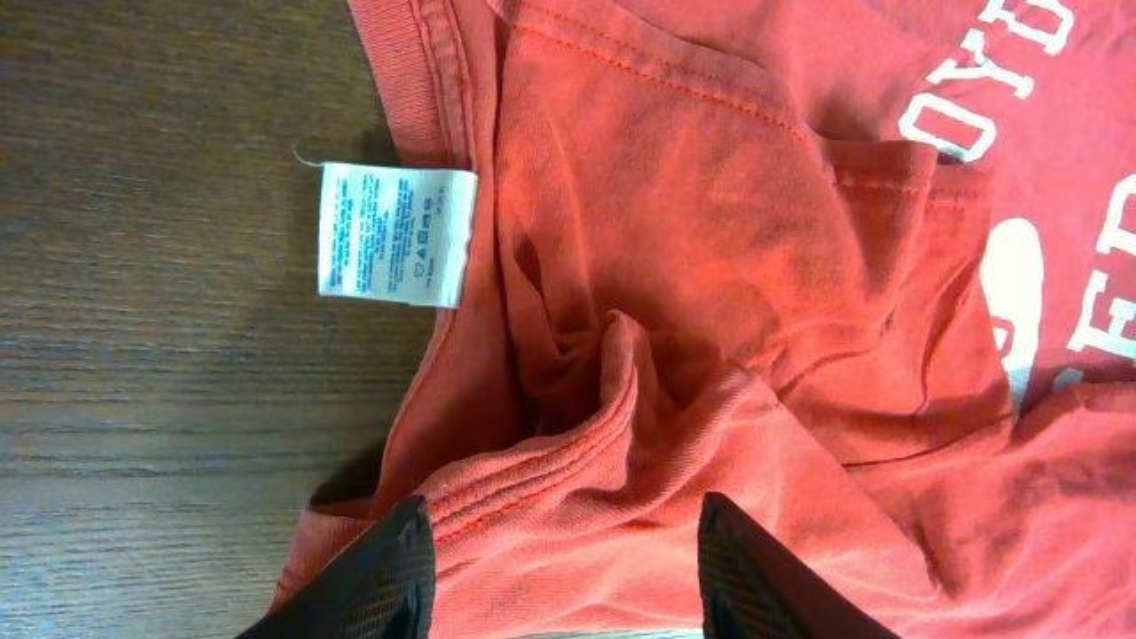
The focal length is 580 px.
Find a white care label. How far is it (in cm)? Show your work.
Pixel: (394, 235)
Endpoints: (320, 227), (467, 240)
Apparent size = sqrt((467 - 320)^2 + (240 - 227)^2) = 148 px
Physical size ≈ 3.7 cm
Distance from the camera = focal length * physical size / apparent size = 580 * 3.7 / 148 = 14.5 cm
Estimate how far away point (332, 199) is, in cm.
14.3
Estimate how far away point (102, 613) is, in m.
0.151
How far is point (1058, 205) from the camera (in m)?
0.220
